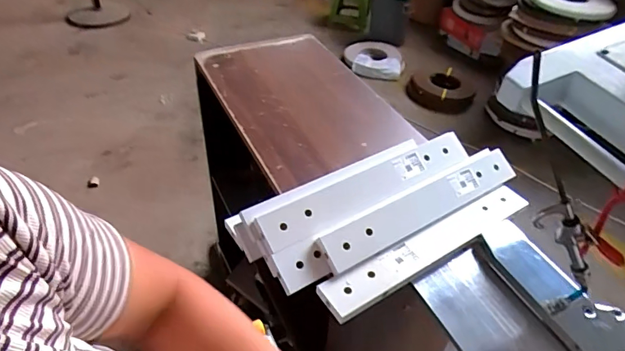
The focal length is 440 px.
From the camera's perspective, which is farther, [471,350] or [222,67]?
[222,67]

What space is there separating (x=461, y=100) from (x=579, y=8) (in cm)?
81.0

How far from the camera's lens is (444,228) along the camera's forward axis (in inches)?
27.95

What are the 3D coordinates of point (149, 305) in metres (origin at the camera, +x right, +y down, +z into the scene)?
(-0.154, 0.123, 0.412)

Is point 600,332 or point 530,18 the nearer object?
point 600,332

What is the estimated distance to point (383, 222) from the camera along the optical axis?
27.04 inches

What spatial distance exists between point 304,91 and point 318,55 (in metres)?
0.120

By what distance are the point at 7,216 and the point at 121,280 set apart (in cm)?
12.1

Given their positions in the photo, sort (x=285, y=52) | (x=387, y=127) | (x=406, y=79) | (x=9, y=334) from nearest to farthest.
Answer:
(x=9, y=334)
(x=387, y=127)
(x=285, y=52)
(x=406, y=79)

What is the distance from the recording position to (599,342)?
1.904ft

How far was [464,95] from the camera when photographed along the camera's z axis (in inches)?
97.23

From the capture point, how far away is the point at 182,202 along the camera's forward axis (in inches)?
81.24

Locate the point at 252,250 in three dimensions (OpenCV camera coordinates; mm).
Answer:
(-91, 113, 660)

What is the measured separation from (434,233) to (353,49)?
7.299ft

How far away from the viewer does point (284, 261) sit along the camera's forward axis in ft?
2.067

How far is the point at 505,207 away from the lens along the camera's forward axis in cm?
75.8

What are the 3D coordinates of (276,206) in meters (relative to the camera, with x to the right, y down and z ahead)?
(-0.054, 0.047, 0.659)

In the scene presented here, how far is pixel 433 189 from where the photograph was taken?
0.739 m

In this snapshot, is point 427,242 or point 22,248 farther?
point 427,242

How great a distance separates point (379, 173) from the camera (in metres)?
0.734

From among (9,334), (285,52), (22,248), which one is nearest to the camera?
(9,334)

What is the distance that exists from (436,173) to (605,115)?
263 millimetres

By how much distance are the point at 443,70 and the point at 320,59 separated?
1585mm
